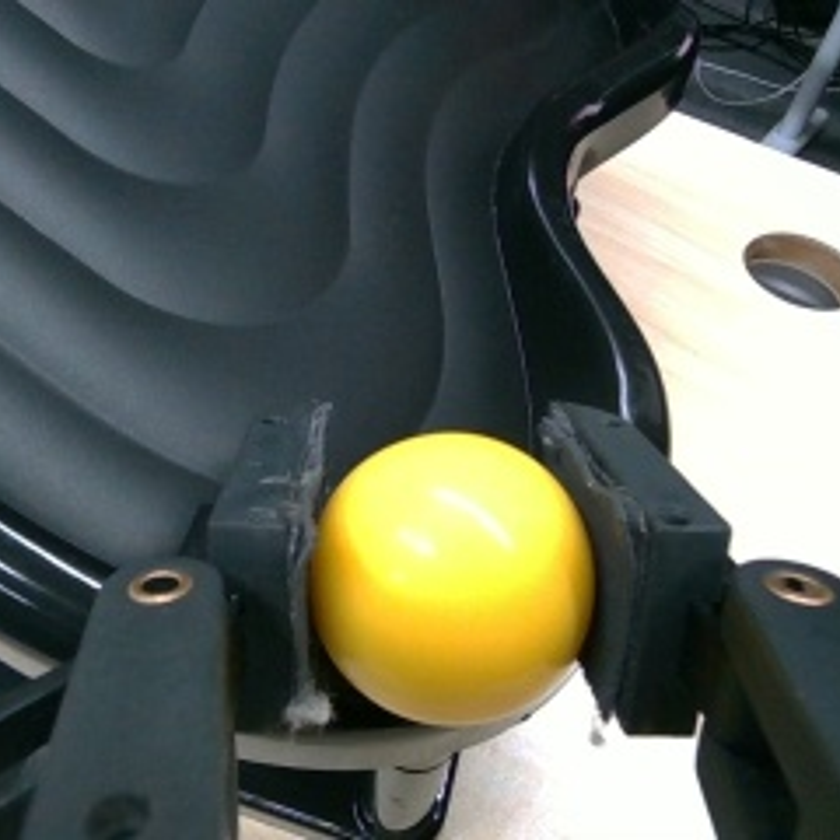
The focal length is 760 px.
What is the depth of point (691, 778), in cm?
19.7
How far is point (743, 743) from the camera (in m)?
0.068
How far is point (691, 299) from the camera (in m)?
0.312
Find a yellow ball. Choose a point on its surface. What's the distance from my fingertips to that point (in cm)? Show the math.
Where the fingertips would meet: pixel (430, 463), depth ~ 11.2 cm
Yellow ball: pixel (449, 568), depth ~ 8.0 cm
Ahead = object depth - fingertip depth = 8.0 - 11.2 = -3.2 cm
Right of the fingertips ~ 0.0 cm
Down from the fingertips ~ 0.9 cm
Distance = sqrt(ahead**2 + right**2 + down**2) = sqrt((-3.2)**2 + 0.0**2 + 0.9**2) = 3.3 cm
